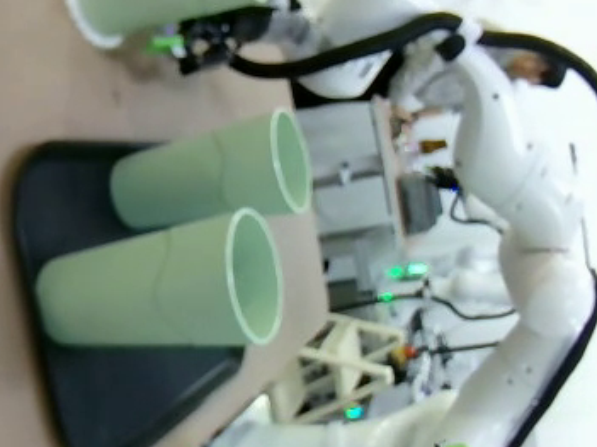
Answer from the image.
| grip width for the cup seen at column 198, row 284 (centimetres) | 7.2 |
